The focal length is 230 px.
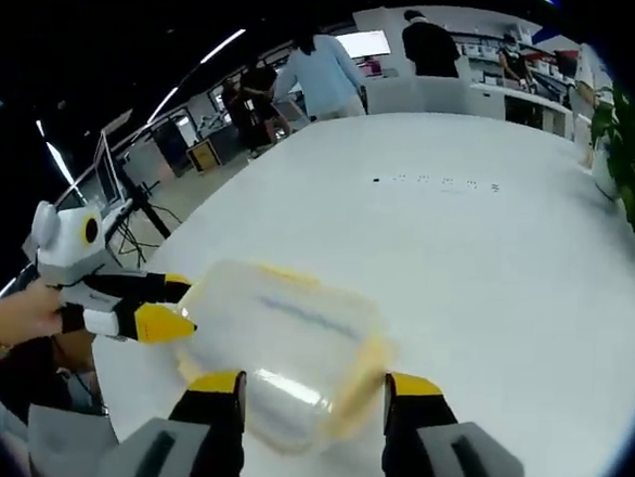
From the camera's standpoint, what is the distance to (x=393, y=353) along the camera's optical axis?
0.17 meters

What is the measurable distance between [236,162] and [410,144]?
155.41 inches

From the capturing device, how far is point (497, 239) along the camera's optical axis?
0.705 ft

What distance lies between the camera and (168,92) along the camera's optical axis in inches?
146.31

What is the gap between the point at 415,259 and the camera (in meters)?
0.23

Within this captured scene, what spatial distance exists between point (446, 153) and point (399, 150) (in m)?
0.11

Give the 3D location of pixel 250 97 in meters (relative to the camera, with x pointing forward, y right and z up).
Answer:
(2.767, -0.938, 2.092)

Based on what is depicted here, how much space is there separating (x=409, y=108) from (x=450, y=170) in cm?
57.3

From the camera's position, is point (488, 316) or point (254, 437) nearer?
point (254, 437)

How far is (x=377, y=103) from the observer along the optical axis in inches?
31.80

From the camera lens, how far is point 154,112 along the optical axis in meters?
3.91

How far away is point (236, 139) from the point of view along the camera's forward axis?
4.16 metres

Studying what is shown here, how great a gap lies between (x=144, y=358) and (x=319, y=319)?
0.940ft

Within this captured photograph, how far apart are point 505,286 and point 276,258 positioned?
0.28 meters

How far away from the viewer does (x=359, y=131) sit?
0.69 m

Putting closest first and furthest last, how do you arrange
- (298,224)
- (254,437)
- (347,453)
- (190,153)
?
(347,453) < (254,437) < (298,224) < (190,153)

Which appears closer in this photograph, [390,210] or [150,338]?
[150,338]

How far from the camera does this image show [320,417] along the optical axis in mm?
131

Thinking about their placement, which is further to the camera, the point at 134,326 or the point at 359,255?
the point at 359,255

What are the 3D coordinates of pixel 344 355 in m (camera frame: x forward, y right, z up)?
(0.165, 0.022, -0.092)

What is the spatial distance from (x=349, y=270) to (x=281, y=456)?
203 mm

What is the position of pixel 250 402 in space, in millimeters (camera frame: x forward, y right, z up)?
(154, -58, -140)

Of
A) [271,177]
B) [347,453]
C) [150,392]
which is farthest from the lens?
[271,177]
